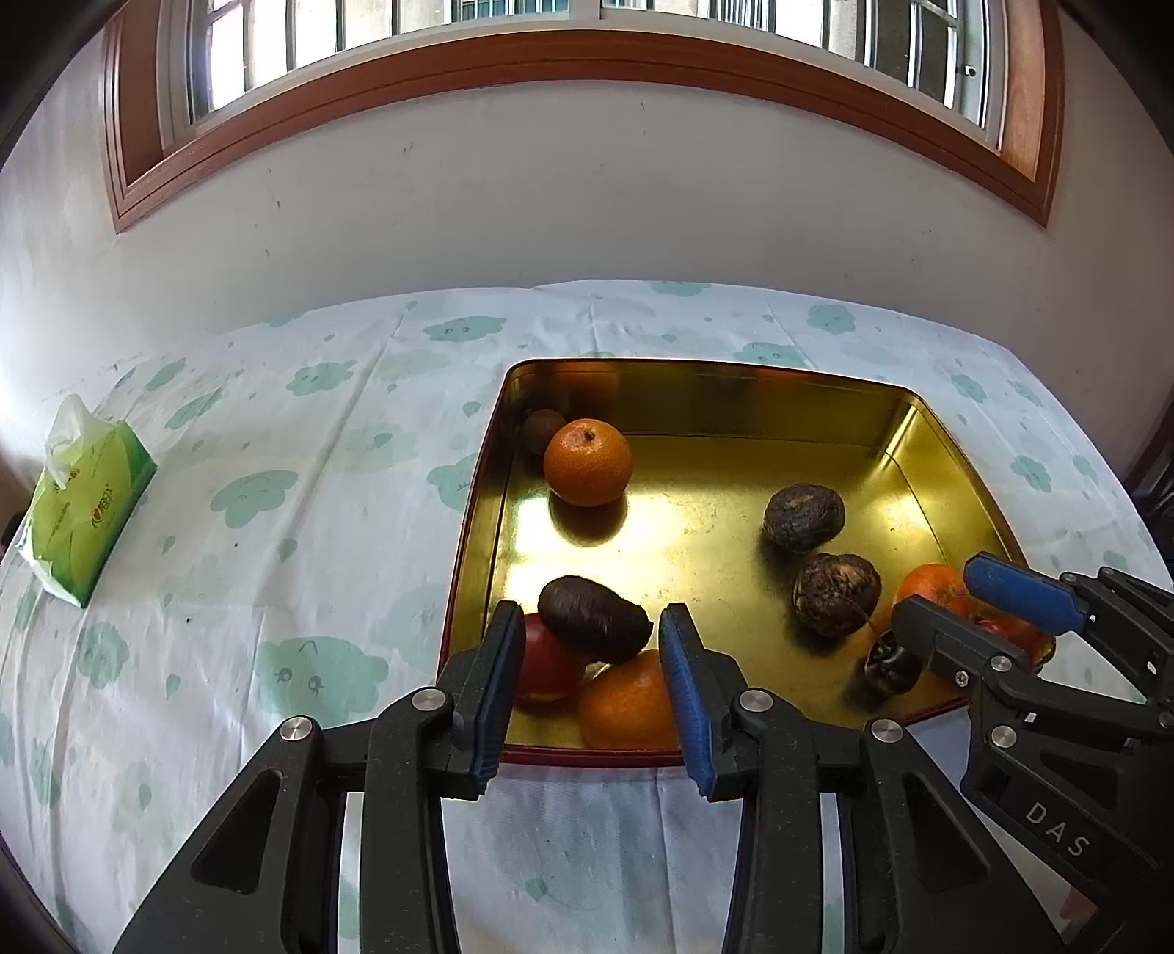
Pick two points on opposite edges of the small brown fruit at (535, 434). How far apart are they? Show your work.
Actual size ≈ 2.4 cm
Edges: (525, 449), (552, 410)
Apparent size = sqrt((552 - 525)^2 + (449 - 410)^2) = 47 px
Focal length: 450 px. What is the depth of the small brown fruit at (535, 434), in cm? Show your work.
Depth = focal length * actual size / apparent size = 450 * 2.4 / 47 = 23.0 cm
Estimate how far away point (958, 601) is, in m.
0.139
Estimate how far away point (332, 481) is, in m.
0.225
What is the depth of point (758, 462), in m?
0.237
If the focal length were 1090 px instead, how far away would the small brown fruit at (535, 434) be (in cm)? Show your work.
Depth = focal length * actual size / apparent size = 1090 * 2.4 / 47 = 55.7 cm
